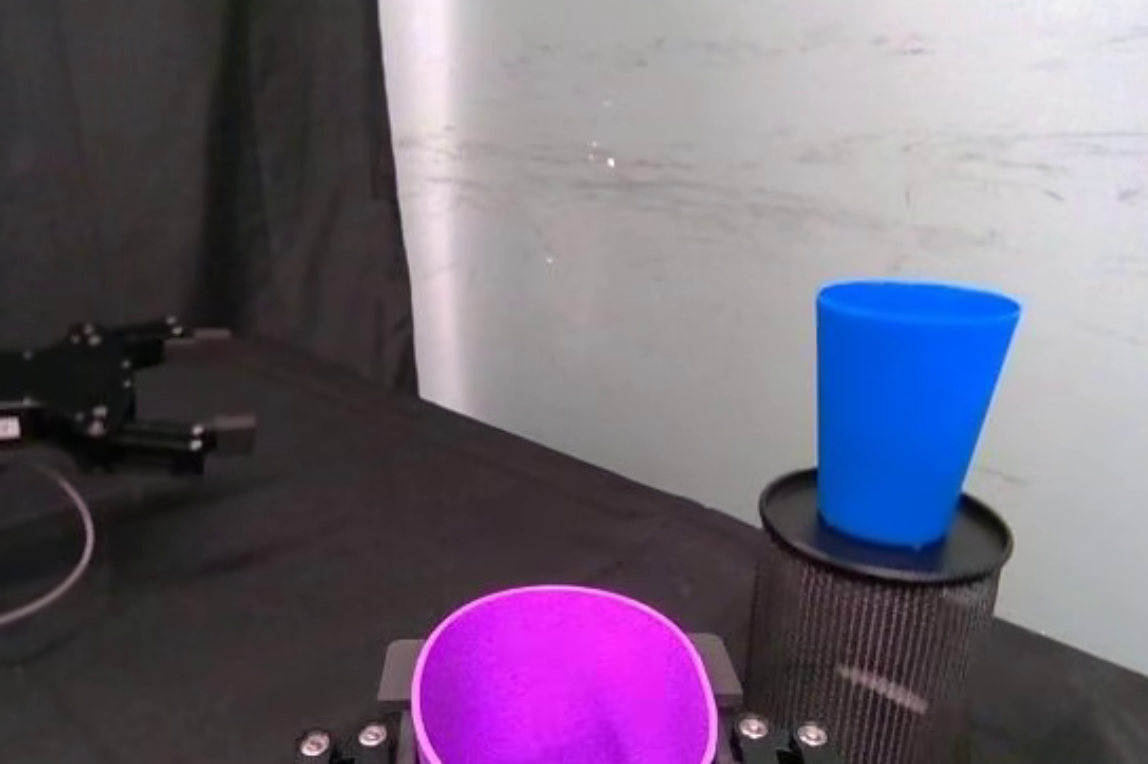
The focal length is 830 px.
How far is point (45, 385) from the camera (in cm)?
37.7
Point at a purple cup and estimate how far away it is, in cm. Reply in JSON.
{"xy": [564, 705], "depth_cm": 16.7}
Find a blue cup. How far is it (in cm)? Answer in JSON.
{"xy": [910, 351], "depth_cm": 25.5}
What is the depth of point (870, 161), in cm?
68.1
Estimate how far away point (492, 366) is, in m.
1.09
